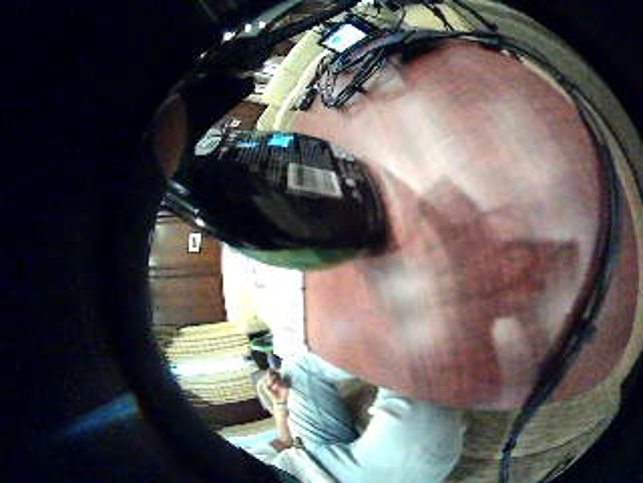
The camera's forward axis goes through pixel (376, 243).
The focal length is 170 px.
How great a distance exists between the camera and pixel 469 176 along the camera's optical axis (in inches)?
3.70

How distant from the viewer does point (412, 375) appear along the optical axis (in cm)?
11.2

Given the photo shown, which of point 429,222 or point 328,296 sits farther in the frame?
point 328,296

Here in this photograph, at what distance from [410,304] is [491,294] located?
5.9 cm

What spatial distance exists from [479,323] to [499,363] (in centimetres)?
3.7

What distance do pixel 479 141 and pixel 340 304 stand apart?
7.82 inches

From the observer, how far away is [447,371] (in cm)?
9.3

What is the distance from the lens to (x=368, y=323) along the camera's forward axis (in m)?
0.145

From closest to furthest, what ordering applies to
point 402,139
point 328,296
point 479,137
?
point 479,137
point 402,139
point 328,296

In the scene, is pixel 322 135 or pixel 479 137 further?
pixel 322 135

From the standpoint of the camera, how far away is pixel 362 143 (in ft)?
0.512

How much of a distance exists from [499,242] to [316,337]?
0.242m

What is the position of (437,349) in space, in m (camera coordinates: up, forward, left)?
(-0.080, 0.103, -0.046)

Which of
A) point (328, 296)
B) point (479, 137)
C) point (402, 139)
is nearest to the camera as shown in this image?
point (479, 137)

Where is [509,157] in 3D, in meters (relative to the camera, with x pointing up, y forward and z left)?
(0.056, 0.074, -0.087)

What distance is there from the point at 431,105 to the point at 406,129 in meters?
0.033

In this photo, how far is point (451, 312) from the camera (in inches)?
3.95

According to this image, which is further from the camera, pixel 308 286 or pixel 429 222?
pixel 308 286

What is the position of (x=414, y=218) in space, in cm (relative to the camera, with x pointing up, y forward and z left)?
(1.9, 12.0, -2.8)

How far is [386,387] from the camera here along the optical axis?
0.412 feet

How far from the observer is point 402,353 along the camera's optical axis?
0.121 metres

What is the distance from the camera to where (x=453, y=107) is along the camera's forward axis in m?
0.093

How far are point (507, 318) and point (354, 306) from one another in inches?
5.32
